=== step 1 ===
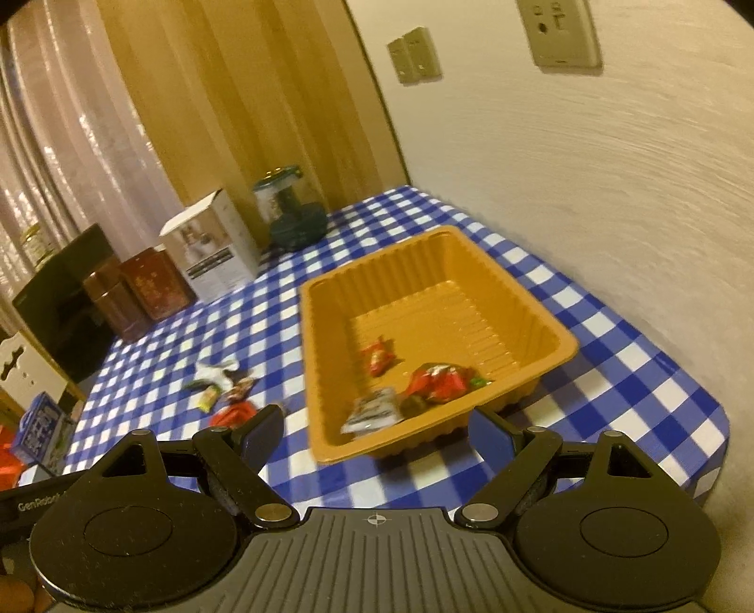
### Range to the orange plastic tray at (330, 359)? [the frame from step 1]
In camera coordinates, the orange plastic tray at (330, 359) has a depth of 360 mm.

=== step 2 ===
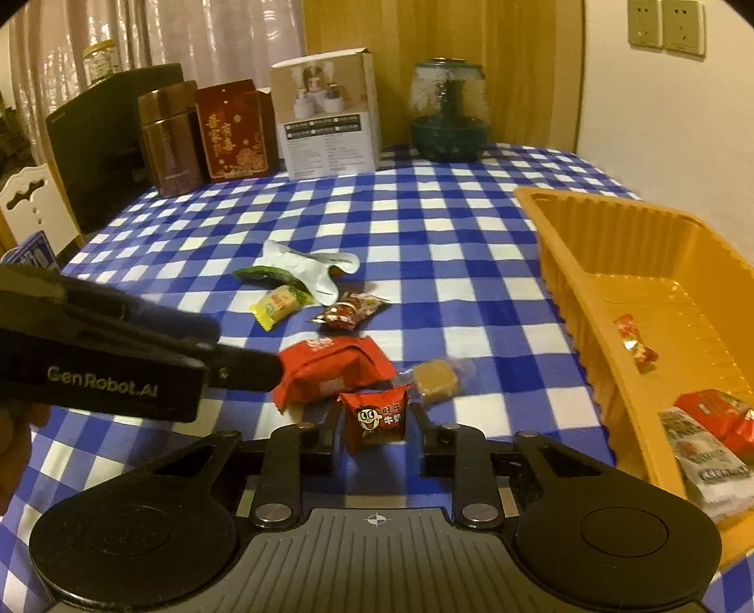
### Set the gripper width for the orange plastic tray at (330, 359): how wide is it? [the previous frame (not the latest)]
For the orange plastic tray at (330, 359), the width is 217 mm.

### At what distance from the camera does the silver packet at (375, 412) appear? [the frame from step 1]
The camera is separated from the silver packet at (375, 412) by 272 mm.

